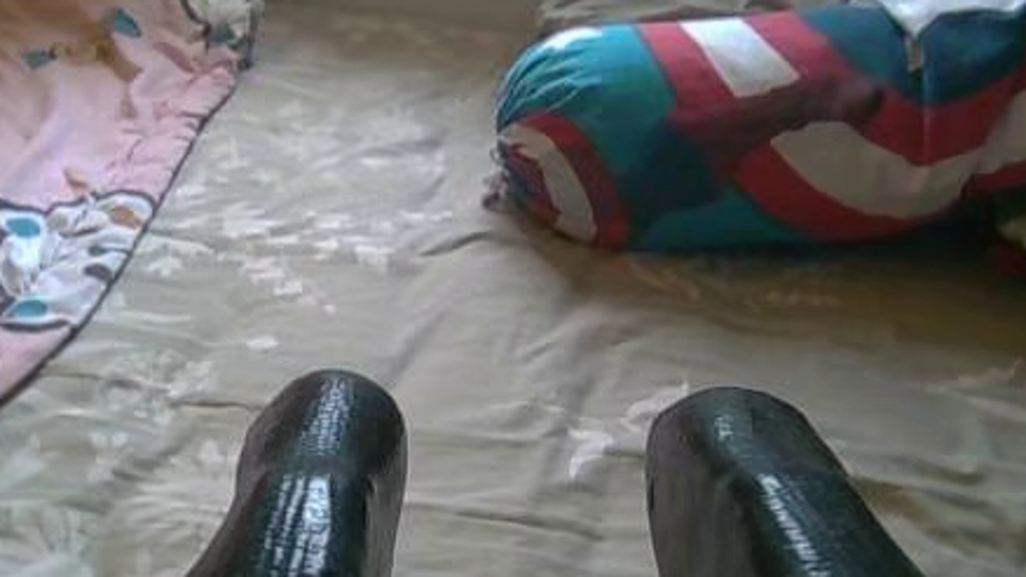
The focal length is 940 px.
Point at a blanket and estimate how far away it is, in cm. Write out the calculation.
Location: (856, 120)
Endpoints: (843, 5), (887, 236)
Size in the image = √((887 - 843)² + (236 - 5)²) = 235 px
Actual size ≈ 20.6 cm
Distance = focal length · actual size / size in the image = 940 · 20.6 / 235 = 82.4 cm
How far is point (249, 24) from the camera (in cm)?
107.9
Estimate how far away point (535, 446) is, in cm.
65.0
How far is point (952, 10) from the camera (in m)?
0.76
